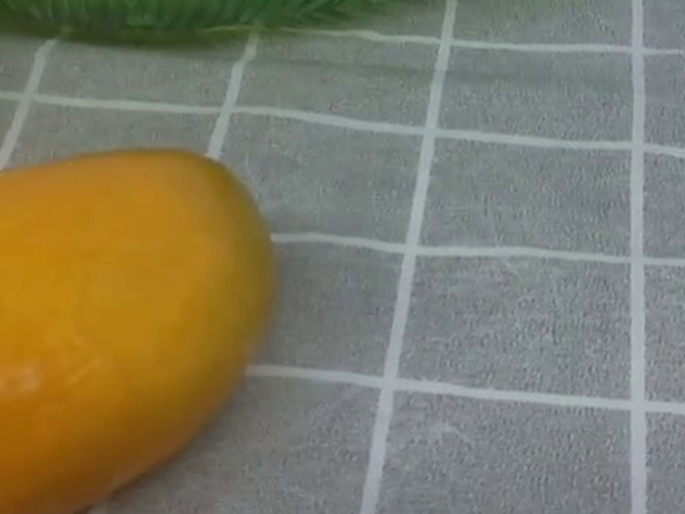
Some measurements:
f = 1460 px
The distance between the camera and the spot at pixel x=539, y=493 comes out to 0.27 meters.
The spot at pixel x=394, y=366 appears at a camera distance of 0.29 meters.
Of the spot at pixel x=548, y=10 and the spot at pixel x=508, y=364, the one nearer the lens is the spot at pixel x=508, y=364.
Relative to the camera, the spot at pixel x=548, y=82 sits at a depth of 0.35 meters.
